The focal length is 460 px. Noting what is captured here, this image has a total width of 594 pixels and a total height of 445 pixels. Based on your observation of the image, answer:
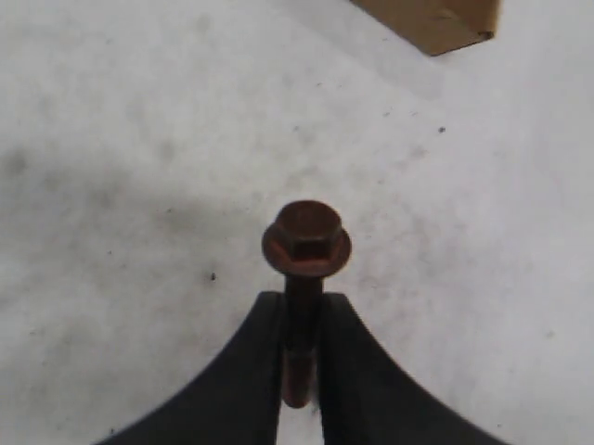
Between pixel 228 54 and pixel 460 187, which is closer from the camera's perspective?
pixel 228 54

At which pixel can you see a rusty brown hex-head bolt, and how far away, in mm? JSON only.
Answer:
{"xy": [306, 243], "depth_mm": 90}

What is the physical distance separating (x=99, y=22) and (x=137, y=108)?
0.035m

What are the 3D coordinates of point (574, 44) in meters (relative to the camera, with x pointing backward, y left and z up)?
(-0.426, -0.255, 0.146)

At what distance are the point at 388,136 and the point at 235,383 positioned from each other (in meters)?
0.224

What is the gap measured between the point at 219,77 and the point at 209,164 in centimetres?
4.1

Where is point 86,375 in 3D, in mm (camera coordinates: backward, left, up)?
(-175, 80, -66)

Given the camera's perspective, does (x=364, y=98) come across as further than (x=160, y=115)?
Yes

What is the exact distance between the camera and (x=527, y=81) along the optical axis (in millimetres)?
374

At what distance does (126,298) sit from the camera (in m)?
0.184

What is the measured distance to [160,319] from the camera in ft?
0.628

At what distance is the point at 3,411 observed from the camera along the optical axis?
15.9 centimetres

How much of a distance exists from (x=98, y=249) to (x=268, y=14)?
137 mm

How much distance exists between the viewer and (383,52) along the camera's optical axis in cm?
27.6

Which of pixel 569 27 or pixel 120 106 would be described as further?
pixel 569 27

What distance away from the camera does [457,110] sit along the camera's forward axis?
31.7 centimetres

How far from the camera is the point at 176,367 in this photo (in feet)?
0.639

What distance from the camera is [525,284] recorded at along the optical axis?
357mm
